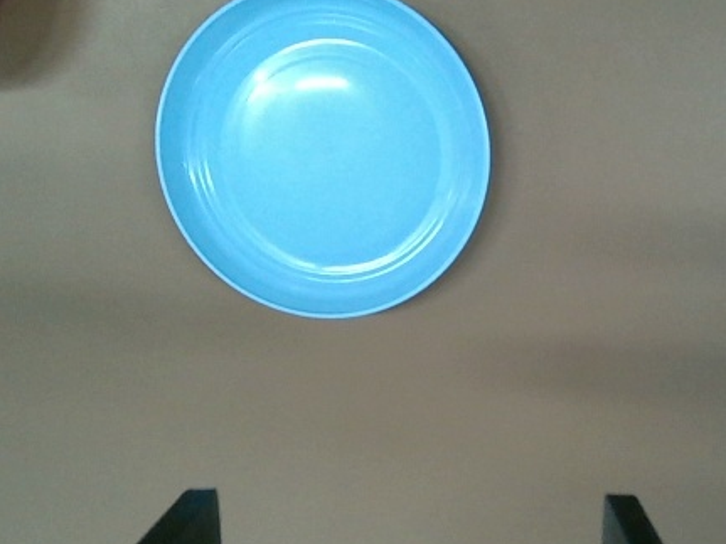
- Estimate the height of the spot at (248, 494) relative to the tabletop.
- Roughly 0 mm.
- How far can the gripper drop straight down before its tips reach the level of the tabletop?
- Roughly 266 mm.
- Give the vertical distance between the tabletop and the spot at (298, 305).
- Roughly 18 mm.
